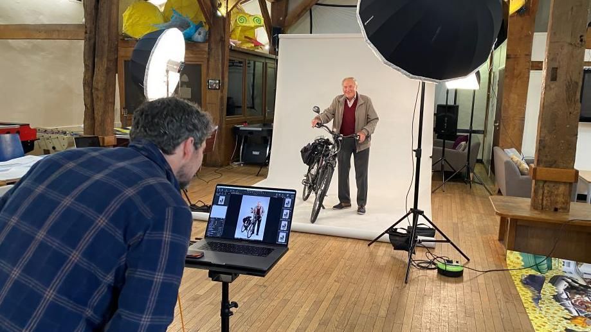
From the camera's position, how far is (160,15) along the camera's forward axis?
7.81 m

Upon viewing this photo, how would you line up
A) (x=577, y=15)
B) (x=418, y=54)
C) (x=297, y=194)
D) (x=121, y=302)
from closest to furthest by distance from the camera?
(x=121, y=302) → (x=418, y=54) → (x=577, y=15) → (x=297, y=194)

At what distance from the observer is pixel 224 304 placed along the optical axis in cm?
201

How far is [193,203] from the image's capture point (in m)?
5.77

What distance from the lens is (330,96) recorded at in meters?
6.68

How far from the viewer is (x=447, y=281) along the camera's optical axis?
368cm

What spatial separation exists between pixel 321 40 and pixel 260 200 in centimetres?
481

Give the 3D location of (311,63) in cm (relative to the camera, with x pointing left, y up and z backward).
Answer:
(-22, 141, -676)

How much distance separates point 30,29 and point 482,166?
8297mm

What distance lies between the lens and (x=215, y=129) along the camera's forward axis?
4.84ft

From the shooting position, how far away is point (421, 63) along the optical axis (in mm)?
2592

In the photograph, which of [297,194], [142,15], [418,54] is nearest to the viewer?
[418,54]

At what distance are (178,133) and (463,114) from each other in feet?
33.0

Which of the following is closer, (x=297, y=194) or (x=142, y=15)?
(x=297, y=194)

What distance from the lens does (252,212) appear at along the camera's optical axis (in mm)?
2238

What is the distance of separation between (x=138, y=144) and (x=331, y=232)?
12.0 ft

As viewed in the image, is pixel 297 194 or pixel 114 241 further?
pixel 297 194

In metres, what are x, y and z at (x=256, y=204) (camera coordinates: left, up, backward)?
(0.18, -0.18, -2.27)

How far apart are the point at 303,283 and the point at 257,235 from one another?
4.96ft

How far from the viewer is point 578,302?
331 centimetres

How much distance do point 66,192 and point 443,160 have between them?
715cm

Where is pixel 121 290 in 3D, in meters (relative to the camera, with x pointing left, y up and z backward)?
(0.39, -0.28, -1.12)

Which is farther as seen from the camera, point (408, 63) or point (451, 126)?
point (451, 126)
